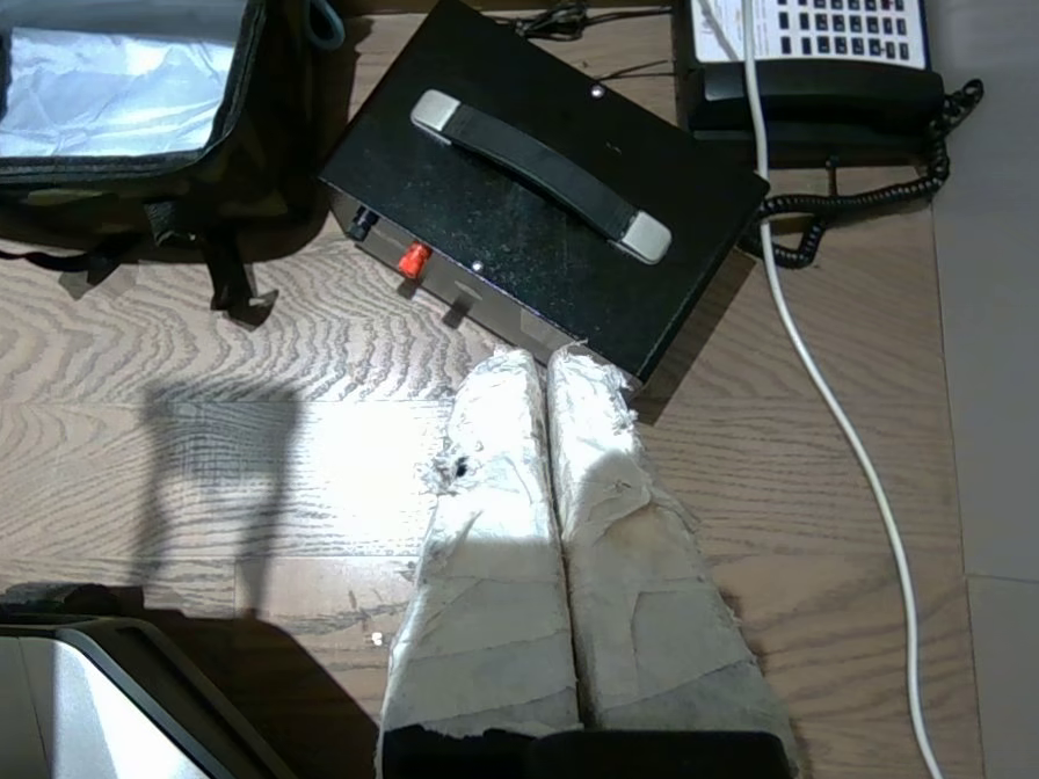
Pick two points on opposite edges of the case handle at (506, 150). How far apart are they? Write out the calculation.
Real size ≈ 19.9 cm
Opposite edges: (420, 98), (667, 247)
Apparent size = √((667 - 420)² + (247 - 98)²) = 288 px
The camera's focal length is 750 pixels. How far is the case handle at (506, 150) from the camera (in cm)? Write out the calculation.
Depth = focal length × real size / apparent size = 750 × 19.9 / 288 = 51.8 cm
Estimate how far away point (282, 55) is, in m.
0.552
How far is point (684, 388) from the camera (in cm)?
63.1
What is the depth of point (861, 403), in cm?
62.7
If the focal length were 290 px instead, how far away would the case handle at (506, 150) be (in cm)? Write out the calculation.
Depth = focal length × real size / apparent size = 290 × 19.9 / 288 = 20.0 cm
